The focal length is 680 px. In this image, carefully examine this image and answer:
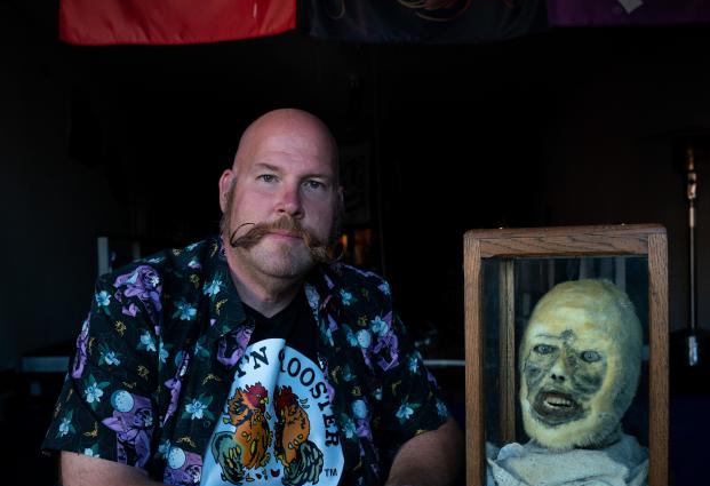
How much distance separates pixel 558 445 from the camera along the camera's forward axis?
35.5 inches

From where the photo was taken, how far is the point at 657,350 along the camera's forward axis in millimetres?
850

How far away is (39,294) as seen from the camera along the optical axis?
5643 millimetres

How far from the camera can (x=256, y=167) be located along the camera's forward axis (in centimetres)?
131

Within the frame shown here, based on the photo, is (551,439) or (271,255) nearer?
(551,439)

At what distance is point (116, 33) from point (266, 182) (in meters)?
1.63

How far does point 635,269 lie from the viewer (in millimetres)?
868

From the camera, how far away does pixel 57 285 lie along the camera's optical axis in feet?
19.7

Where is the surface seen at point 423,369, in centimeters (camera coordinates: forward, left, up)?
(137, -14, -26)

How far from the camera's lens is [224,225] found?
138cm

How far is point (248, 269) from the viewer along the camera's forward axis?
129 centimetres

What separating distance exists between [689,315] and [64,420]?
14.8 feet

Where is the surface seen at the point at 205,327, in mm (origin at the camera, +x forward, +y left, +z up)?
(1197, 267, -151)

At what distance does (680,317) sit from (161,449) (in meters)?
5.31

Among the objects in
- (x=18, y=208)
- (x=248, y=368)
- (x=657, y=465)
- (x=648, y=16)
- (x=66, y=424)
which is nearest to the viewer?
(x=657, y=465)

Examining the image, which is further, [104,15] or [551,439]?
[104,15]

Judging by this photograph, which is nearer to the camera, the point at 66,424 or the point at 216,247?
the point at 66,424

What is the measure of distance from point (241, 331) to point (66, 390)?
31 cm

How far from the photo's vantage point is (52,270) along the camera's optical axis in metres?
5.94

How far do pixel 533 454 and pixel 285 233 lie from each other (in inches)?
22.9

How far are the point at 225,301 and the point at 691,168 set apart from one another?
425 cm

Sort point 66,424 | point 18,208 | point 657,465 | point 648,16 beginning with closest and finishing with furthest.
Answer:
point 657,465, point 66,424, point 648,16, point 18,208

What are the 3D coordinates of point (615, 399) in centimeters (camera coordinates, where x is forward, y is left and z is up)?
(88, -34, -21)
